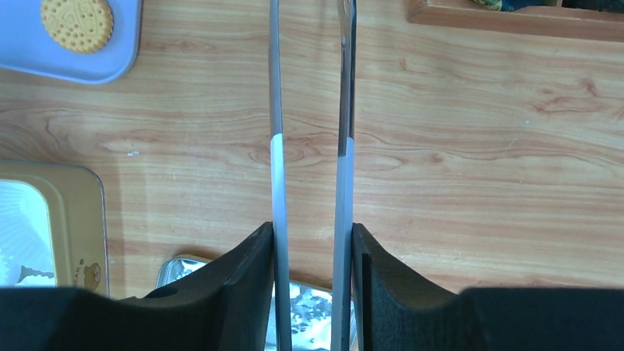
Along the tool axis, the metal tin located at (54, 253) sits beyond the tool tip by 1.3 inches.
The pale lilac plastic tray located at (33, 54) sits 10.2 inches from the camera.
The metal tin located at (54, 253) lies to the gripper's left.
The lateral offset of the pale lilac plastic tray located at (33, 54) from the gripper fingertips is 8.8 inches left.
